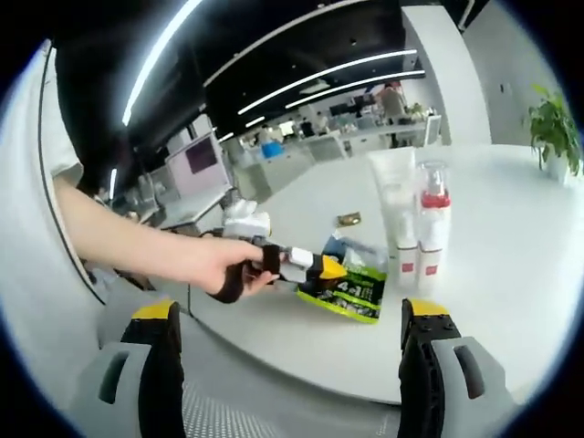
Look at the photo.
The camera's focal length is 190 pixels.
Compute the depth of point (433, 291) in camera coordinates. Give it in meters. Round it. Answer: Its depth is about 0.20m.
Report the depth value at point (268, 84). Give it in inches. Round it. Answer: Its depth is about 144in.
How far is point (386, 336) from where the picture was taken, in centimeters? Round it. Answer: I'd estimate 18cm.
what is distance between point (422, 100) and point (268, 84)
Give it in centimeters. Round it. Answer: Approximately 373cm.
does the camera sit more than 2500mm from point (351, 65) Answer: yes
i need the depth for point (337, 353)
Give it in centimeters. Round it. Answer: That's 19cm.
